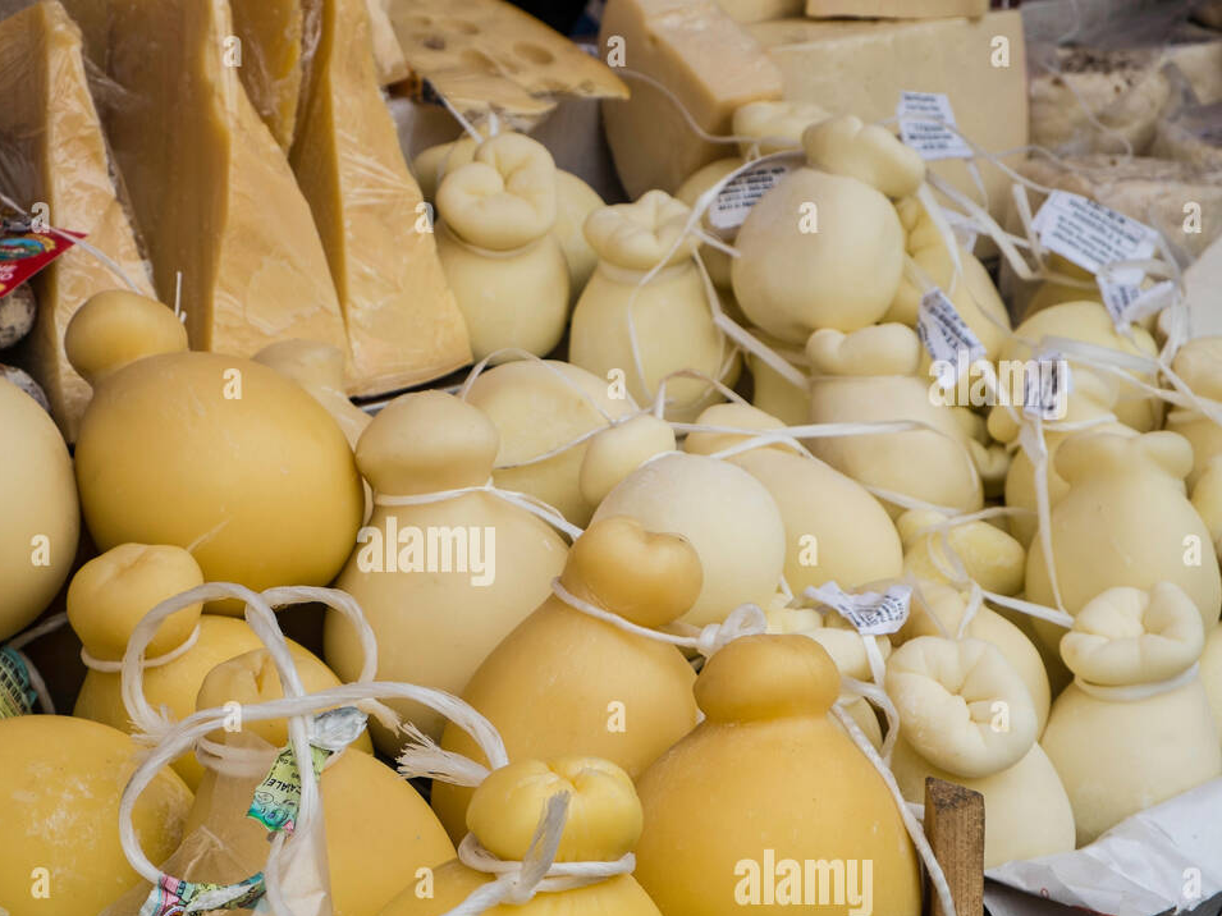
Prompt: Whats the length of the white paper price tag @ (1093,236)
Roughly is fine. Say it as you would aloud.
Response: Seven centimetres

Prompt: Determine the physical width of the white paper price tag @ (1093,236). Roughly is fine. Say it as you would aloud.
Response: Four centimetres

Prompt: Let me know the depth of the white paper price tag @ (1093,236). Roughly is fine. Say it as you would aloud.
Response: One hundred fifty-one centimetres

